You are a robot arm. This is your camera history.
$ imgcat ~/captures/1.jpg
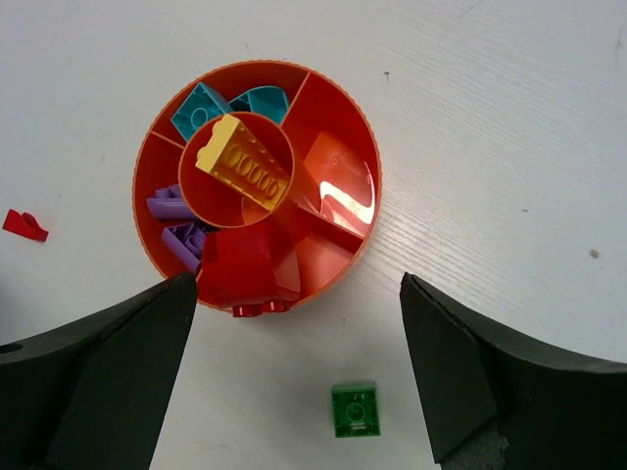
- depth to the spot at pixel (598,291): 27.2 cm
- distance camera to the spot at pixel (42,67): 36.7 cm
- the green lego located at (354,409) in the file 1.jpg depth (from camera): 26.8 cm
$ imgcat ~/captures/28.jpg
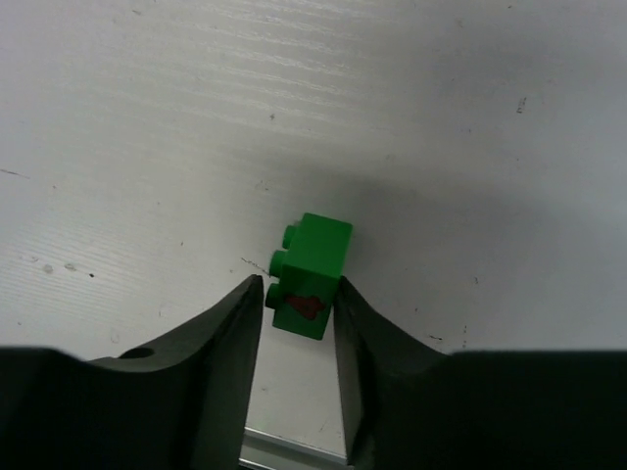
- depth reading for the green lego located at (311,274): 12.4 cm
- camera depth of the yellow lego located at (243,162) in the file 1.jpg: 21.7 cm
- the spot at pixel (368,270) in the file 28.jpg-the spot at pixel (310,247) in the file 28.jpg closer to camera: the spot at pixel (310,247) in the file 28.jpg
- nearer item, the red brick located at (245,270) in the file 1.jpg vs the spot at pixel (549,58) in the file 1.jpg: the red brick located at (245,270) in the file 1.jpg
